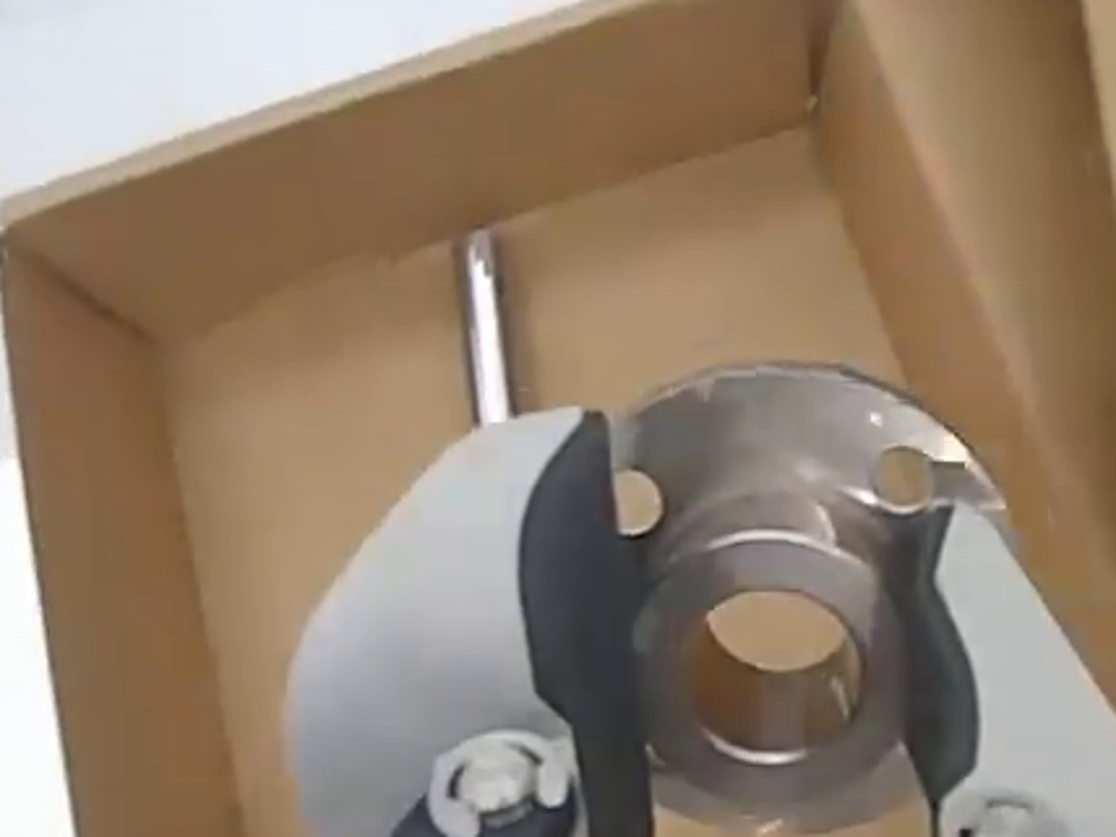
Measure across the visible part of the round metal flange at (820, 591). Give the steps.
True size ≈ 4.7 cm
Edge pixels: (795, 365), (846, 824)
Apparent size = √((846 − 795)² + (824 − 365)²) = 462 px
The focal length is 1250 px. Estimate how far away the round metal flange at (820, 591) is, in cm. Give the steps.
Depth = focal length × true size / apparent size = 1250 × 4.7 / 462 = 12.7 cm
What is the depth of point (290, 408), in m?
0.346
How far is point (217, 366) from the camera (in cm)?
35.1
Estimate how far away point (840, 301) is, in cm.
33.9
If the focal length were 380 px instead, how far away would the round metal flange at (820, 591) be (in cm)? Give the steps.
Depth = focal length × true size / apparent size = 380 × 4.7 / 462 = 3.9 cm
